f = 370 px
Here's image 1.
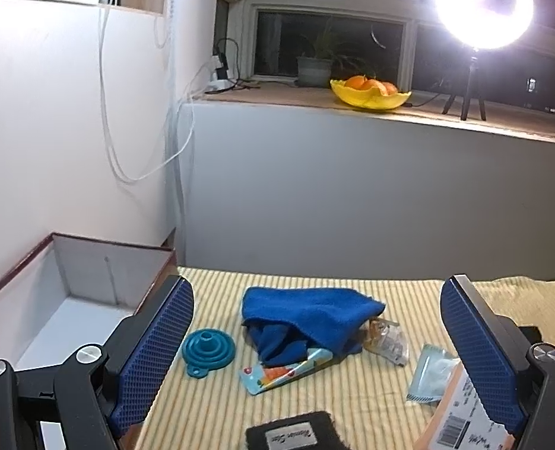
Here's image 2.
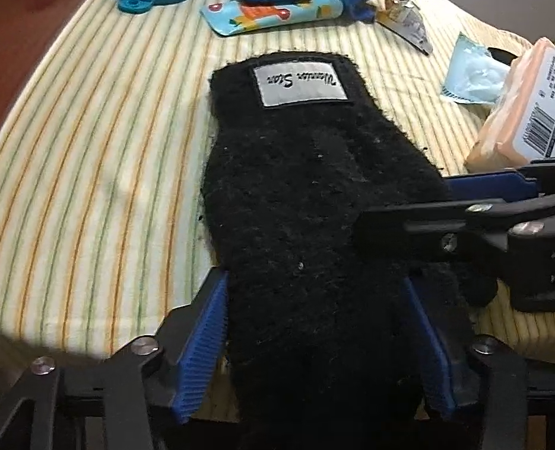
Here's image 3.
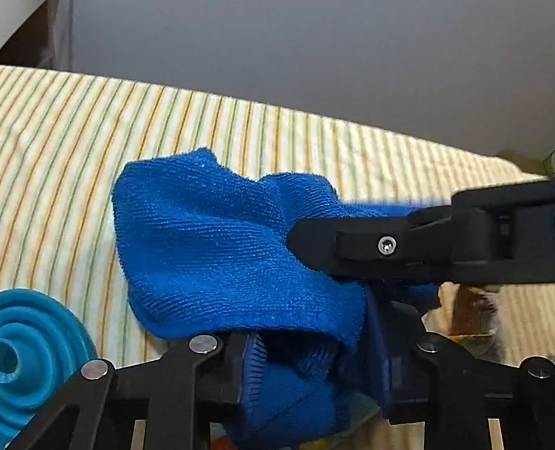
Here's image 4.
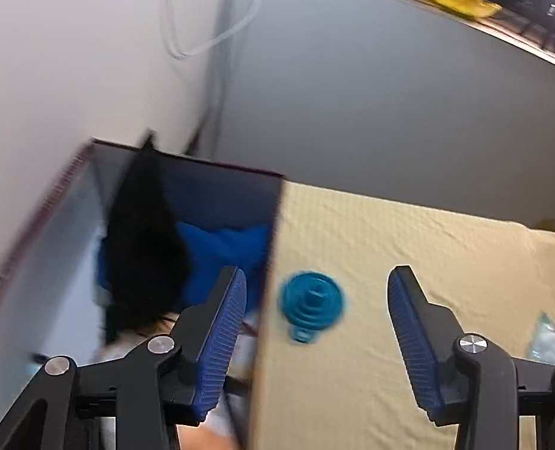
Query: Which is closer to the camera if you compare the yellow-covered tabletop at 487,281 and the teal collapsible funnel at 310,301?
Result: the teal collapsible funnel
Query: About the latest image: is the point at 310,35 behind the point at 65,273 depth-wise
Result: yes
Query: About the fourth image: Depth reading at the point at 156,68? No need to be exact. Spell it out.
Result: four hundred one millimetres
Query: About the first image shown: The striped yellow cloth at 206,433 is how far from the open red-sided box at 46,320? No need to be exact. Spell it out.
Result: two hundred sixty-three millimetres
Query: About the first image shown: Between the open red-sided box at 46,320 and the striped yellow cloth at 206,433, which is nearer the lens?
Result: the striped yellow cloth
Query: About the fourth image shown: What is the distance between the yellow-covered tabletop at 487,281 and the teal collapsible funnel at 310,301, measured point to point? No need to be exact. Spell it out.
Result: two hundred twenty-two millimetres
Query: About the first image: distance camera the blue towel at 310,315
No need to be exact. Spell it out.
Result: three hundred ninety-nine millimetres
